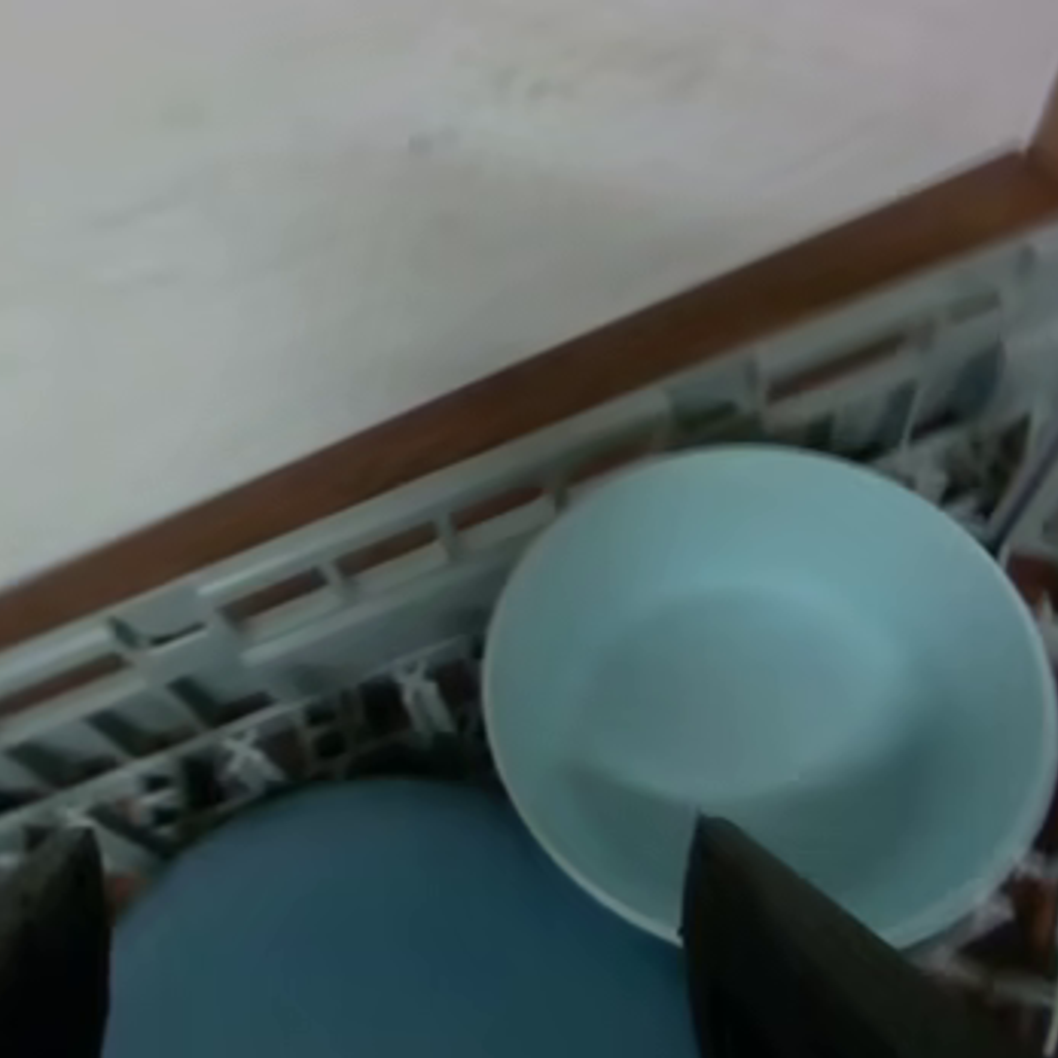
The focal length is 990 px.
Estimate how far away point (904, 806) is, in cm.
23.6
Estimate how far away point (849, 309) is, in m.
0.305
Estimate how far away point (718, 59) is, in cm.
35.9
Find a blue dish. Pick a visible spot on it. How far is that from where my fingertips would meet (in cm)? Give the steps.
Where the fingertips would meet: at (397, 908), depth ≈ 9.5 cm
Blue dish: at (769, 669), depth ≈ 25.8 cm
Forward = object depth - fingertip depth = 25.8 - 9.5 = 16.3 cm
Right of the fingertips ≈ 9.7 cm
Down from the fingertips ≈ -0.2 cm
Straight-line distance = √(forward² + right² + down²) = √(16.3² + 9.7² + (-0.2)²) = 19.0 cm
